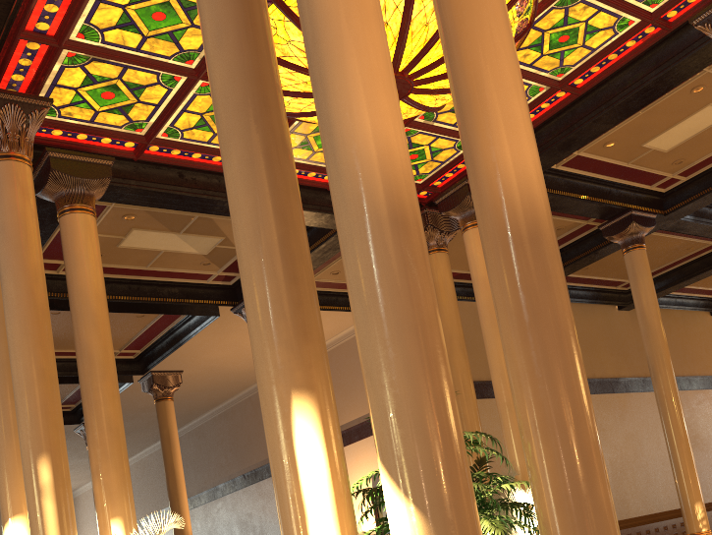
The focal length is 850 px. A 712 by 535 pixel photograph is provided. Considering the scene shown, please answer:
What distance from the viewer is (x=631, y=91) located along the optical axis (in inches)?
387

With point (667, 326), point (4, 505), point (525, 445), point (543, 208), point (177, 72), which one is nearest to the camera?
point (525, 445)

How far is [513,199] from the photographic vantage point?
13.1 feet

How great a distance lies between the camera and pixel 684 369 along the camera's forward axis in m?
19.5

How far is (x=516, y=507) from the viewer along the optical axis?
4438 mm

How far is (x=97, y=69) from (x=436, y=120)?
3.72 meters

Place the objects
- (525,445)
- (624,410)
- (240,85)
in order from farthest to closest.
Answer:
1. (624,410)
2. (240,85)
3. (525,445)

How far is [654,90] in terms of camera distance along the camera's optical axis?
9830 millimetres

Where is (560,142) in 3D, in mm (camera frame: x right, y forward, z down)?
(2457, 10626, -1493)

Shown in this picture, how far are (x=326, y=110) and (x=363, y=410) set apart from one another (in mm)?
14184

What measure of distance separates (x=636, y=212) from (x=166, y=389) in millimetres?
9359

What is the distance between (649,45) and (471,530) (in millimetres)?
7628

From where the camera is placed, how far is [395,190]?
3.50m

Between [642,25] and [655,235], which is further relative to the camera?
[655,235]

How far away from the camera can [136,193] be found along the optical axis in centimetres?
1009

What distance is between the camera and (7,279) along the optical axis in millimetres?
7564

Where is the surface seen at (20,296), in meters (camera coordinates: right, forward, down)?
(-2.78, 7.50, 0.27)

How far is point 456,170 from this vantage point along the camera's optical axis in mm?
11556

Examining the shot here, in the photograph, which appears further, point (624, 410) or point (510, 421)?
point (624, 410)

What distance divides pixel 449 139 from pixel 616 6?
264 cm

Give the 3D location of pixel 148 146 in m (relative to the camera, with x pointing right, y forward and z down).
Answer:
(-2.19, 9.74, -1.23)

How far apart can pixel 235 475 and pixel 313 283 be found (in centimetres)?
1851

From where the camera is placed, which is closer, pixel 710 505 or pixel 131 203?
pixel 131 203
